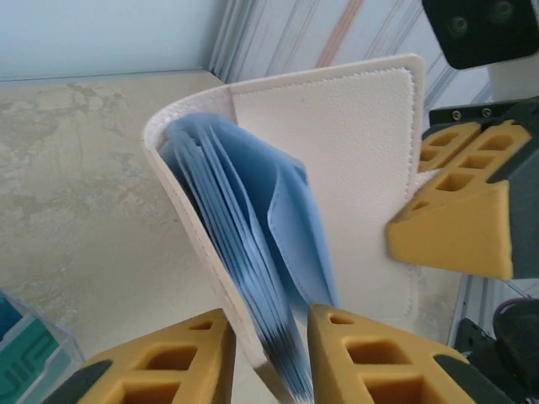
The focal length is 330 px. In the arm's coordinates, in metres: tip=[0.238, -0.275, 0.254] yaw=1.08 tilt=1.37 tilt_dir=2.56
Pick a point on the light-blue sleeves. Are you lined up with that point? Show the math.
Light-blue sleeves: at (244, 252)
Where the gripper would land if lowered straight down: (268, 319)
Offset right in the picture ≈ -0.016 m
Offset up in the picture ≈ 0.000 m
Picture right, in the arm's axes = (cos(yaw), sin(yaw)) = (cos(1.08), sin(1.08)) = (0.471, 0.882)
Picture up, in the arm's axes = (-sin(yaw), cos(yaw)) = (-0.882, 0.471)
Move = offset right × picture right + offset up × picture up = -0.016 × (0.471, 0.882) + 0.000 × (-0.882, 0.471) = (-0.008, -0.014) m
Goal = tip + move = (0.238, -0.275) + (-0.008, -0.014) = (0.230, -0.289) m
Length of the move = √((-0.008)² + (-0.014)²) = 0.016 m
Lined up (within 0.02 m)? 0.016 < 0.02, so yes
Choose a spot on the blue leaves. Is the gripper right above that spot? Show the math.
Blue leaves: at (253, 219)
Where the gripper would land if lowered straight down: (268, 319)
Offset right in the picture ≈ -0.016 m
Offset up in the picture ≈ 0.005 m
Picture right, in the arm's axes = (cos(yaw), sin(yaw)) = (cos(1.08), sin(1.08)) = (0.471, 0.882)
Picture up, in the arm's axes = (-sin(yaw), cos(yaw)) = (-0.882, 0.471)
Move = offset right × picture right + offset up × picture up = -0.016 × (0.471, 0.882) + 0.005 × (-0.882, 0.471) = (-0.012, -0.012) m
Goal = tip + move = (0.238, -0.275) + (-0.012, -0.012) = (0.226, -0.287) m
Length of the move = √((-0.012)² + (-0.012)²) = 0.017 m
Lined up (within 0.02 m)? 0.017 < 0.02, so yes
